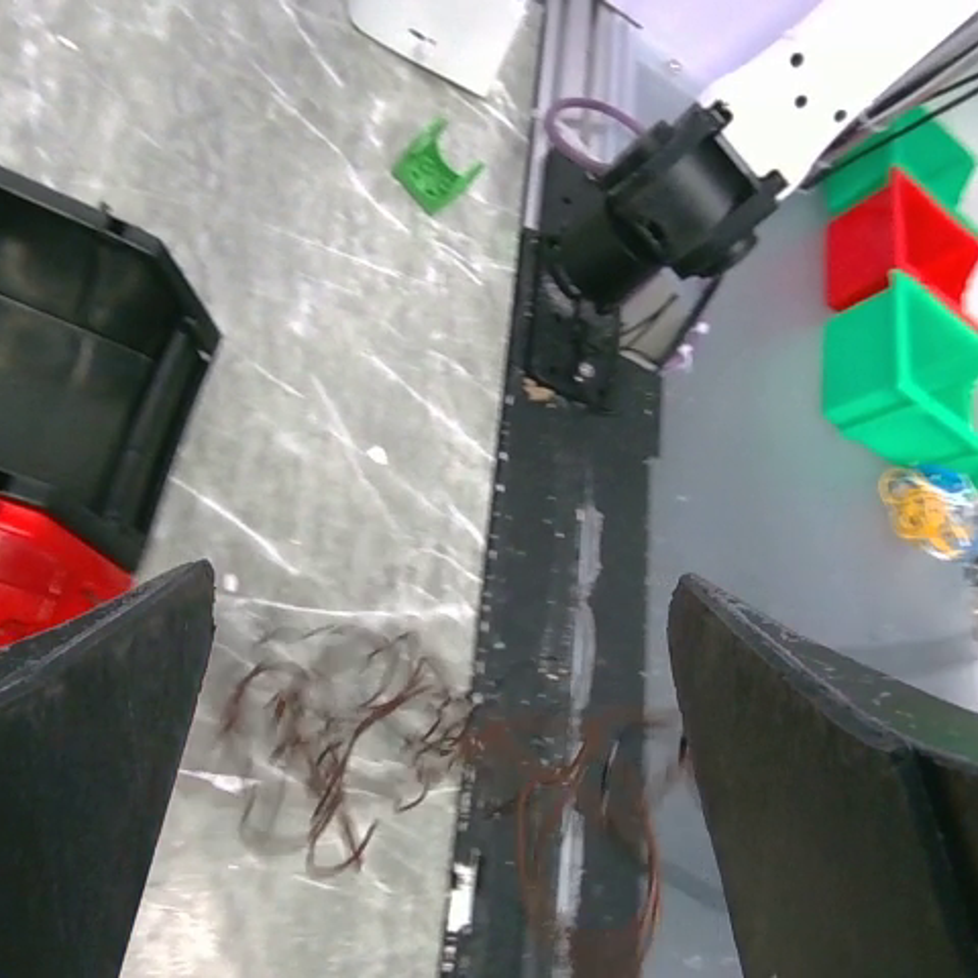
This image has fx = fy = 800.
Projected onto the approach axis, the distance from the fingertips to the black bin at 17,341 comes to 19.0 centimeters.
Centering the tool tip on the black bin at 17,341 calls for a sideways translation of 19.6 centimeters left.
